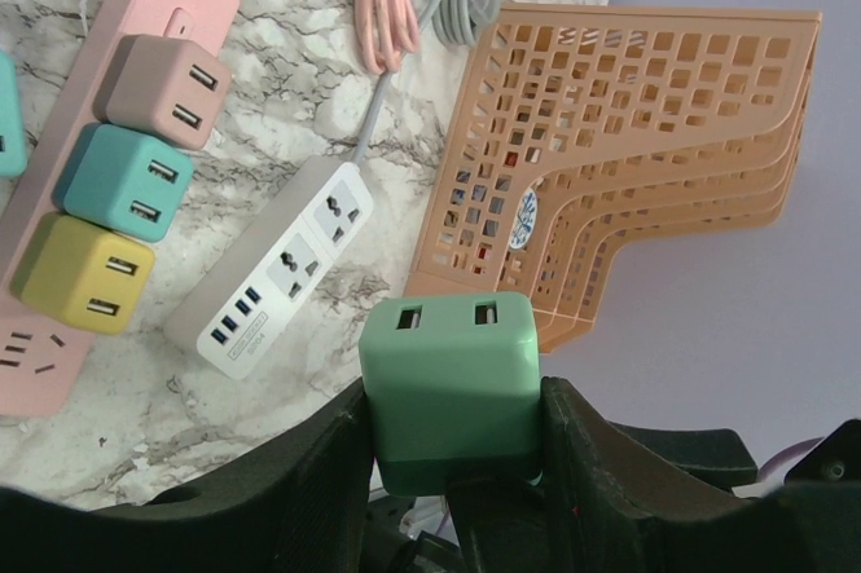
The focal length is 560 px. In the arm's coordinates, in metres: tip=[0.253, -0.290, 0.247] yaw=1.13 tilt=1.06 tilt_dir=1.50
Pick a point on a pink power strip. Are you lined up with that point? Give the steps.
Pink power strip: pixel (7, 365)
Where the gripper would land if lowered straight down: (109, 251)
Error right in the image ~ -0.036 m
Error up in the image ~ -0.050 m
Image right, in the arm's axes = (cos(yaw), sin(yaw)) = (cos(1.13), sin(1.13)) = (0.427, 0.904)
Image up, in the arm's axes = (-sin(yaw), cos(yaw)) = (-0.904, 0.427)
Move = error right * image right + error up * image up = -0.036 * (0.427, 0.904) + (-0.050) * (-0.904, 0.427) = (0.030, -0.054) m
Goal = tip + move = (0.253, -0.290) + (0.030, -0.054) = (0.283, -0.344) m
Distance to move = sqrt(0.030**2 + (-0.054)**2) = 0.062 m
Lined up (within 0.02 m)? 0.062 >= 0.02, so no
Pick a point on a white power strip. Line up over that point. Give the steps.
White power strip: pixel (228, 322)
Where the gripper would land if lowered straight down: (109, 251)
Error right in the image ~ 0.065 m
Error up in the image ~ -0.082 m
Image right, in the arm's axes = (cos(yaw), sin(yaw)) = (cos(1.13), sin(1.13)) = (0.427, 0.904)
Image up, in the arm's axes = (-sin(yaw), cos(yaw)) = (-0.904, 0.427)
Move = error right * image right + error up * image up = 0.065 * (0.427, 0.904) + (-0.082) * (-0.904, 0.427) = (0.102, 0.024) m
Goal = tip + move = (0.253, -0.290) + (0.102, 0.024) = (0.355, -0.266) m
Distance to move = sqrt(0.102**2 + 0.024**2) = 0.105 m
Lined up already (within 0.02 m)? 0.105 >= 0.02, so no
